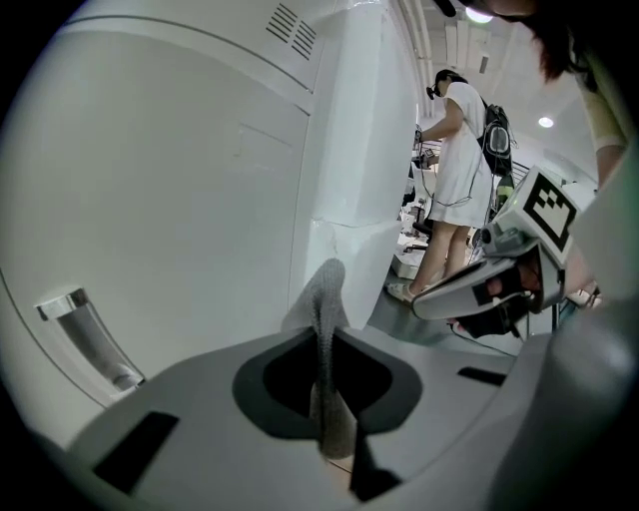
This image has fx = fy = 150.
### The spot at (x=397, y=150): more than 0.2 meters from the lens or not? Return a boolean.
True

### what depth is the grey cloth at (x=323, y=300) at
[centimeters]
10.2

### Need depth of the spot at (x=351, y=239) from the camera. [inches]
7.4

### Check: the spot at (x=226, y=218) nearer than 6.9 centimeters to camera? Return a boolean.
False

